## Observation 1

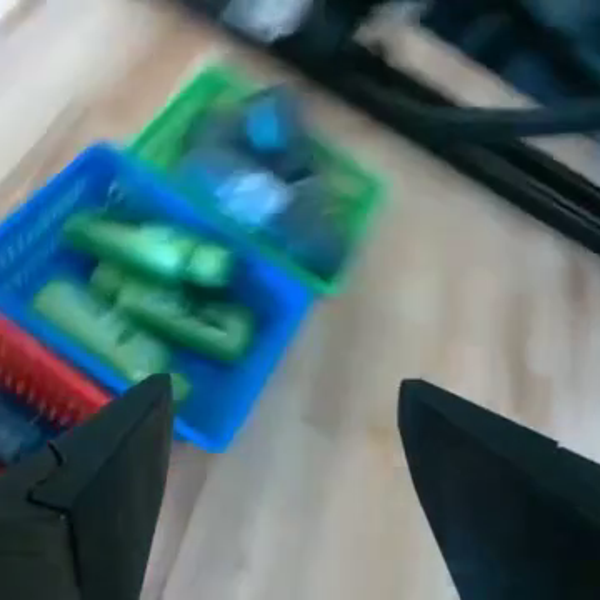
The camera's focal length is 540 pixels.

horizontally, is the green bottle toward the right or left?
Left.
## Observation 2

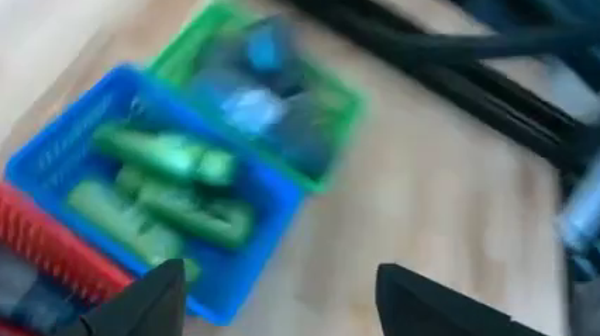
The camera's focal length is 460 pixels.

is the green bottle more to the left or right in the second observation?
Left.
